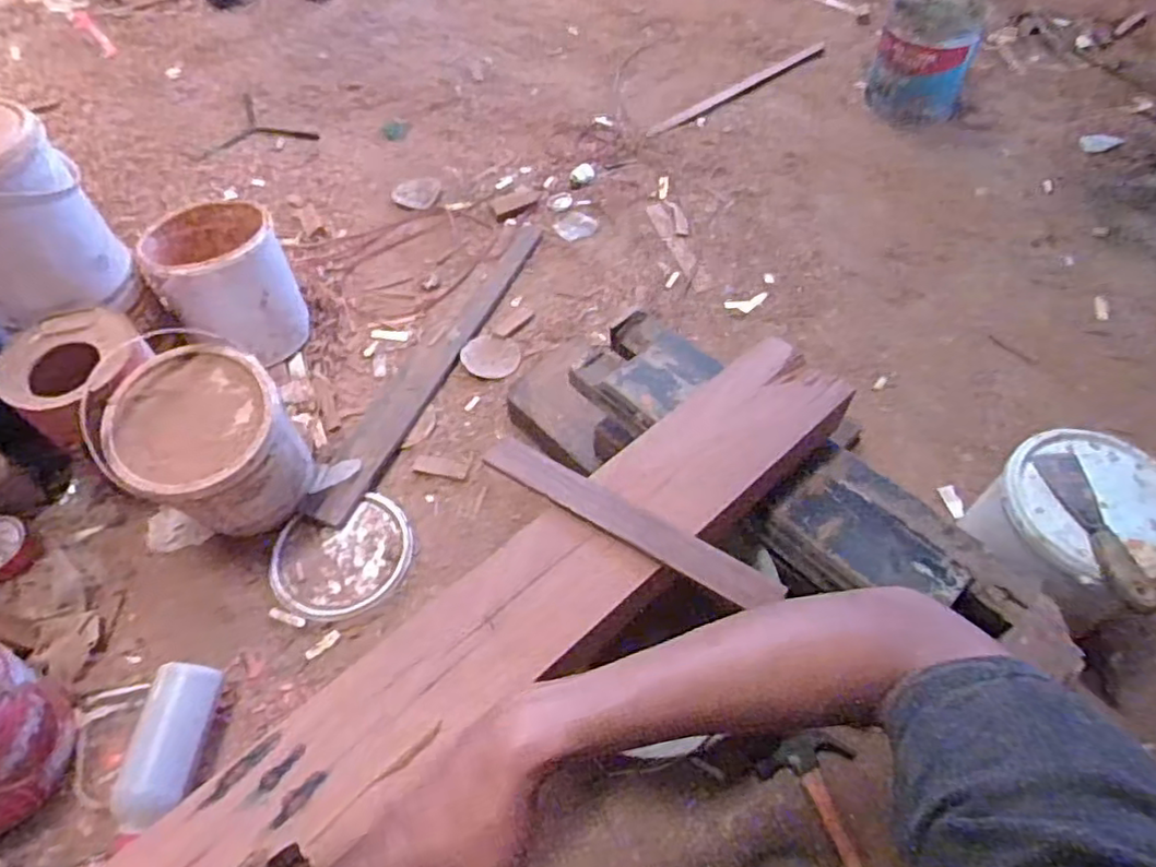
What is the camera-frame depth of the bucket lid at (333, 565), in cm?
91.2
